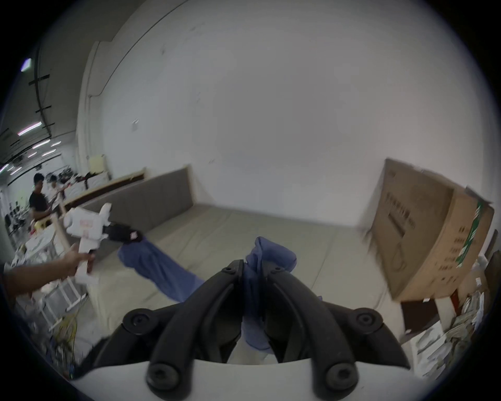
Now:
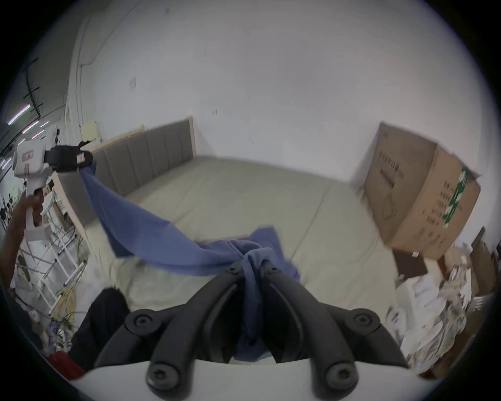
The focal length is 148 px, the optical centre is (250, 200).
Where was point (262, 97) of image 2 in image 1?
[259, 144]
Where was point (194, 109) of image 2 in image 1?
[191, 157]
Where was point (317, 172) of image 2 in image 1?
[321, 220]
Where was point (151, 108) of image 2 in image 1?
[152, 151]
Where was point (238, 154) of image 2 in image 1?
[238, 204]
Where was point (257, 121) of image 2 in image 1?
[255, 170]
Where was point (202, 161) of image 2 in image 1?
[202, 211]
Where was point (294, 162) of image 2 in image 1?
[295, 212]
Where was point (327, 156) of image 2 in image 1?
[331, 203]
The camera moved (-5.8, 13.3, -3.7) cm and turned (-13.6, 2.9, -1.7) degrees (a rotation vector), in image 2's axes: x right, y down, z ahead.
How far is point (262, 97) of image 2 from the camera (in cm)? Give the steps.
Same point in image 1: (259, 144)
Lens distortion: too large to triangulate
Estimated depth ~ 87.8 cm
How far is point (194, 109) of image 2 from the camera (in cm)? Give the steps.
Same point in image 1: (191, 157)
Lens distortion: too large to triangulate
Estimated depth ~ 110.6 cm
